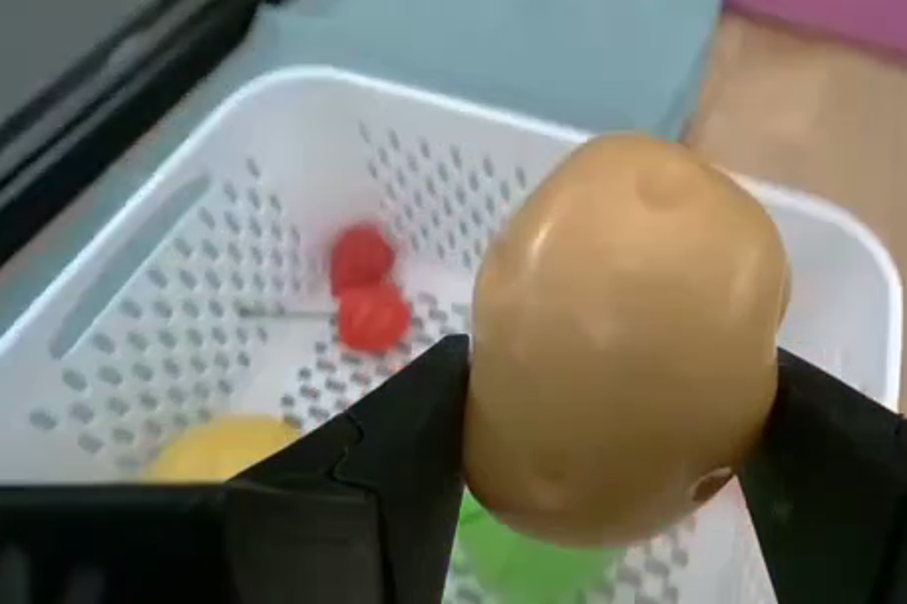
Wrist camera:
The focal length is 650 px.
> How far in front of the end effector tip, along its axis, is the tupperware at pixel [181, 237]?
About 7.6 cm
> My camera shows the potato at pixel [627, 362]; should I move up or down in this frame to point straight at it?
Up
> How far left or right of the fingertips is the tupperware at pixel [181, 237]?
11.4 cm left
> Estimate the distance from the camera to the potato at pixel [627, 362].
About 7.1 cm
